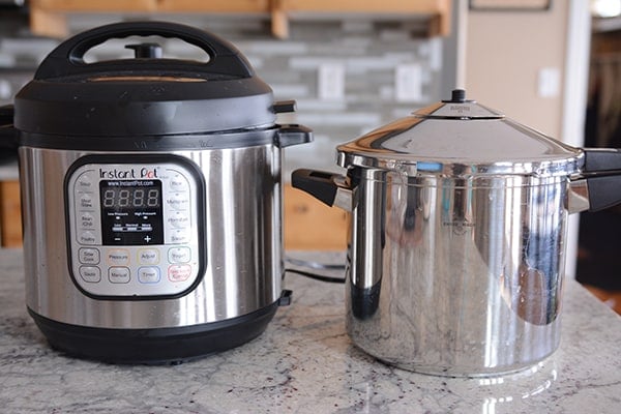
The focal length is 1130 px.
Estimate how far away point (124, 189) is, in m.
1.098
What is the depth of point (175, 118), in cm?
108.9
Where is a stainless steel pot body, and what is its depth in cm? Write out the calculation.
Position in the image: (223, 229)
Endpoints: (24, 252), (281, 233)
Size in pixels = sqrt((281 - 24)**2 + (252 - 233)**2) = 258 px
Real size ~ 25.9 cm
Depth = focal length * real size / size in pixels = 1130 * 25.9 / 258 = 113.4 cm
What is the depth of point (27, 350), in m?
1.190
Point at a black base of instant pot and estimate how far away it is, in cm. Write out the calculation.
Position in the image: (154, 338)
Endpoints: (51, 345), (266, 326)
Size in pixels = sqrt((266 - 51)**2 + (345 - 326)**2) = 216 px
Real size ~ 21.7 cm
Depth = focal length * real size / size in pixels = 1130 * 21.7 / 216 = 113.5 cm
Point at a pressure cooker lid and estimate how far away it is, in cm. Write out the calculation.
Position in the image: (143, 88)
Endpoints: (19, 92), (267, 86)
Size in pixels = sqrt((267 - 19)**2 + (92 - 86)**2) = 248 px
Real size ~ 24.5 cm
Depth = focal length * real size / size in pixels = 1130 * 24.5 / 248 = 111.6 cm
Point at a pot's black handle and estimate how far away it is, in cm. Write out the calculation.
Position in the image: (119, 30)
Endpoints: (40, 63), (239, 53)
Size in pixels = sqrt((239 - 40)**2 + (63 - 53)**2) = 199 px
Real size ~ 20.7 cm
Depth = focal length * real size / size in pixels = 1130 * 20.7 / 199 = 117.5 cm
